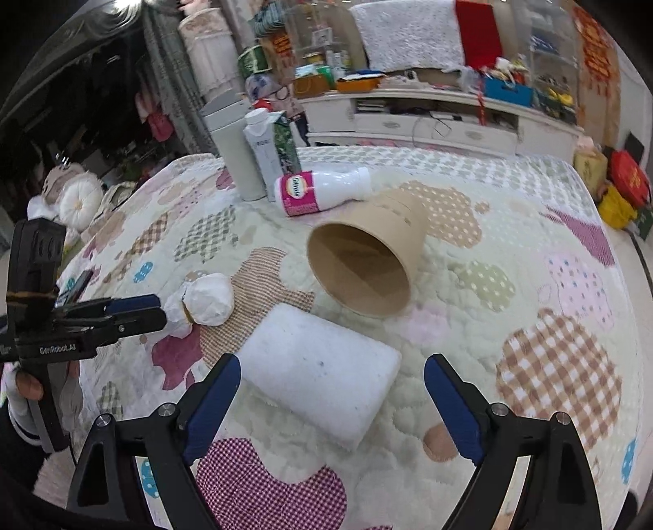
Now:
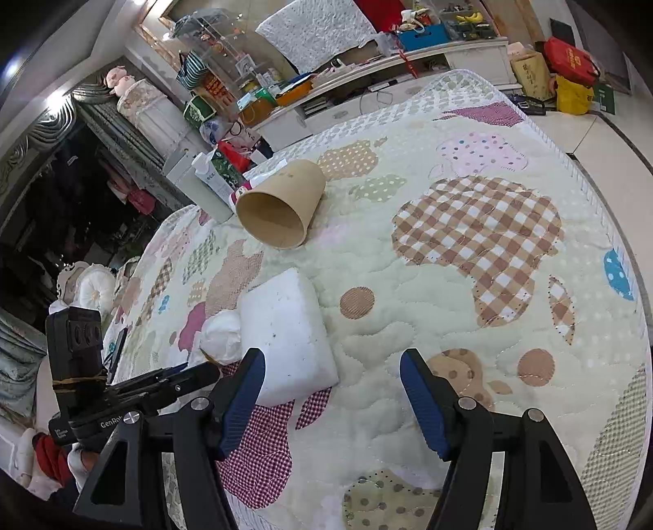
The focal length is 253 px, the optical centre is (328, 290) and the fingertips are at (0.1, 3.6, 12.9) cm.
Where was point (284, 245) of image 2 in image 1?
[354, 307]
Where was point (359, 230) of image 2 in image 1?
[463, 340]
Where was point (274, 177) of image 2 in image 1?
[385, 212]
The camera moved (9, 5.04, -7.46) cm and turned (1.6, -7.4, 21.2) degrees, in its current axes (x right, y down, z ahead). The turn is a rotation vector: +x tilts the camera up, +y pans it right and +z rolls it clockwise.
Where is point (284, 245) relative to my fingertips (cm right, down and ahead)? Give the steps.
Same point in image 1: (354, 307)
Lens distortion: small
Without the rotation = (354, 307) rotated by (-1.6, 7.4, -21.2) degrees = (393, 298)
Disparity in x = 393 - 284 = 109 px
Pixels from centre = 393 - 328 = 65 px
Depth = (focal length * move right - pixels from centre * move ahead) / disparity = (253 * 9 - 65 * (-7.46)) / 109 = (2277 - (-484.9)) / 109 = 2761.9 / 109 = 25.3 cm
Right of the camera = (x - centre x) * depth / focal length = (284 - 328) * 25.3 / 253 = -4.4 cm
Down from the camera = (y - centre y) * depth / focal length = (245 - 290) * 25.3 / 253 = -4.5 cm
Offset = (right, down, depth) - fingertips = (-4.4, -4.5, 25.3) - (0.1, 3.6, 12.9) = (-4.5, -8.1, 12.4) cm
Between the fingers? no
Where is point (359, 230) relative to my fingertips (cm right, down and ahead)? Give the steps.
Same point in image 1: (463, 340)
Lens distortion: too large to triangulate
Estimated depth ≈ 21.4 cm
Right of the camera = (x - centre x) * depth / focal length = (359 - 328) * 21.4 / 253 = 2.6 cm
Down from the camera = (y - centre y) * depth / focal length = (230 - 290) * 21.4 / 253 = -5.1 cm
Offset = (right, down, depth) - fingertips = (2.6, -5.1, 21.4) - (0.1, 3.6, 12.9) = (2.5, -8.7, 8.5) cm
Between the fingers? no
